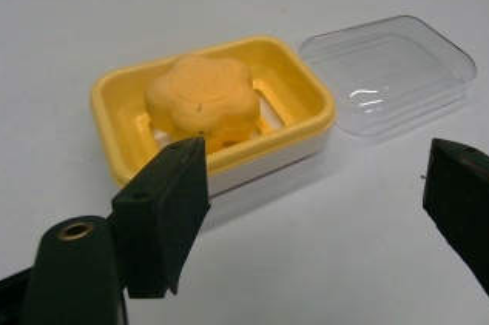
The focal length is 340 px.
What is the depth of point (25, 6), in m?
0.298
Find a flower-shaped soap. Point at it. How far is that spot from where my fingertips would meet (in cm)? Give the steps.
Where the fingertips would meet: at (312, 162), depth ~ 11.4 cm
Flower-shaped soap: at (201, 97), depth ~ 18.0 cm
Forward = object depth - fingertip depth = 18.0 - 11.4 = 6.6 cm
Right of the fingertips ~ -5.4 cm
Down from the fingertips ~ -3.0 cm
Distance = sqrt(forward**2 + right**2 + down**2) = sqrt(6.6**2 + (-5.4)**2 + (-3.0)**2) = 9.0 cm
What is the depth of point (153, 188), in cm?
7.0
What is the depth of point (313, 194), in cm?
20.2
